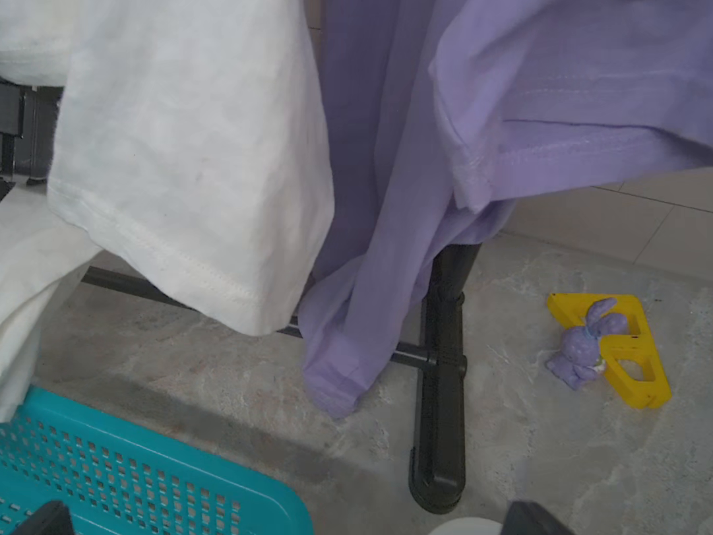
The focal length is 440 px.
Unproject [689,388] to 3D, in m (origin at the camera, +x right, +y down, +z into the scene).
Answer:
(0.324, 0.112, 0.500)

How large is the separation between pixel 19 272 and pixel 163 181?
14.8 centimetres

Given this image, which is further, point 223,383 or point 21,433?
point 223,383

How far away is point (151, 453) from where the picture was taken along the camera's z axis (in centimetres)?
26.4

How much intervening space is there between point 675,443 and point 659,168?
339mm

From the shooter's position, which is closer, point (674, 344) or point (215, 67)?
point (215, 67)

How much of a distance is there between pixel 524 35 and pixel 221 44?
10.9 cm

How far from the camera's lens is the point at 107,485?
29.6 cm

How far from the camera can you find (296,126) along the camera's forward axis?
0.561 ft

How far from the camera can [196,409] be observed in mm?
395

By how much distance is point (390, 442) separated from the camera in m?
0.41

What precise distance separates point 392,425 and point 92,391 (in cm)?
28.5

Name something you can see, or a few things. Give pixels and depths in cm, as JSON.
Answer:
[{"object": "purple rabbit", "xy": [588, 346], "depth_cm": 44.5}, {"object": "yellow toy", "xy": [632, 369], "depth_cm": 50.5}]

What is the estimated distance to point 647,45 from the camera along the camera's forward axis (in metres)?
0.19

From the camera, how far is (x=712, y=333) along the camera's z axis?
56.1 cm

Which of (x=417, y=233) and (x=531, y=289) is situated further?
(x=531, y=289)

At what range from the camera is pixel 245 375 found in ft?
1.40

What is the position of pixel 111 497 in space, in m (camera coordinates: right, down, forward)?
(-0.182, 0.159, 0.303)
